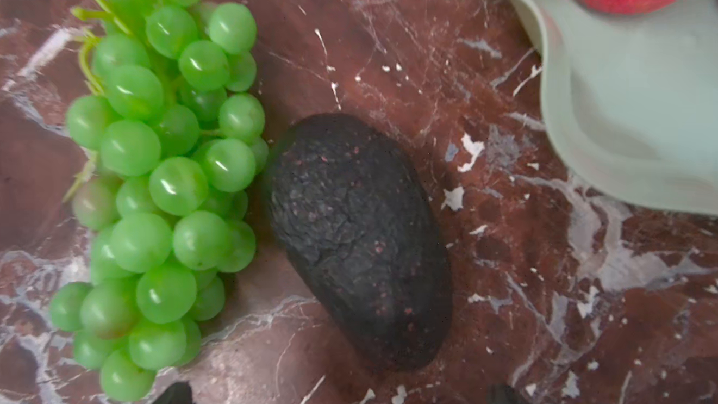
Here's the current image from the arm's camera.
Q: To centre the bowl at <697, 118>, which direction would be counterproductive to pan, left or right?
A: left
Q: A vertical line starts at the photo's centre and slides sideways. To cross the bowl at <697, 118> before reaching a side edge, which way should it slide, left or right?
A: right
